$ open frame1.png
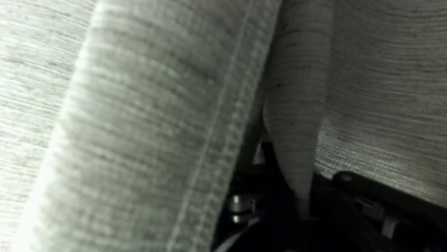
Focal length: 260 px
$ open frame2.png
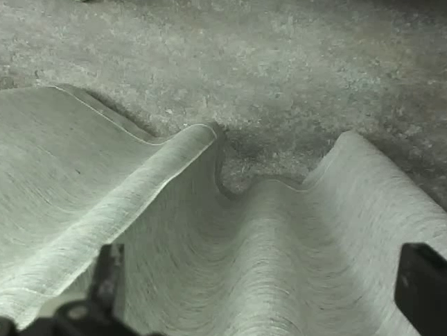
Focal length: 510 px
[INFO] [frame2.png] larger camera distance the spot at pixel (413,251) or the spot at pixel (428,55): The spot at pixel (428,55).
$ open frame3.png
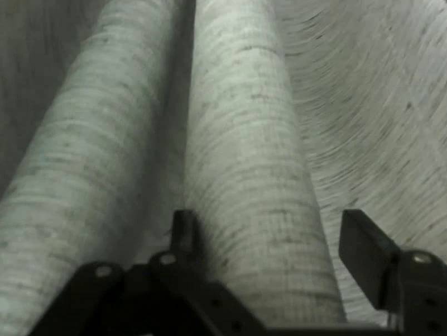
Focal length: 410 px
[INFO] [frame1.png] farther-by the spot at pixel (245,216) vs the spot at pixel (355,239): 4.9 centimeters.
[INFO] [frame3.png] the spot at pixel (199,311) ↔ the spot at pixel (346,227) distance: 9.1 centimeters.
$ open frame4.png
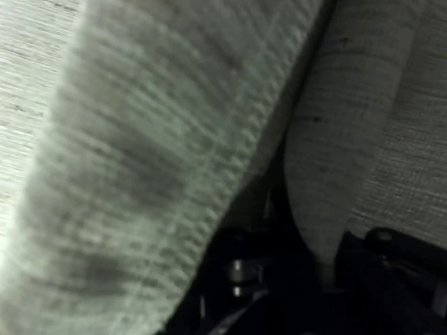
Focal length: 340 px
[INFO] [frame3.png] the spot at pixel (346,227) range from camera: 16.4 centimeters.
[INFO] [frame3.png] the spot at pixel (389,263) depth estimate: 13.1 centimeters.
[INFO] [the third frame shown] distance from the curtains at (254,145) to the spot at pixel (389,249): 6.1 centimeters.
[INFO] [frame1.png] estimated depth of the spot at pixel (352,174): 12.0 centimeters.
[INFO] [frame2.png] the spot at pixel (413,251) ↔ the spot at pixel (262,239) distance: 54.3 centimeters.
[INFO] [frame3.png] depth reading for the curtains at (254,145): 16.3 centimeters.
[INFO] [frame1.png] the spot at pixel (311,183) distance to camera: 10.8 centimeters.
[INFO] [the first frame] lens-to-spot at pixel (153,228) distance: 7.9 centimeters.
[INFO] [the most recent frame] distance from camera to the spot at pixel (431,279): 10.5 centimeters.
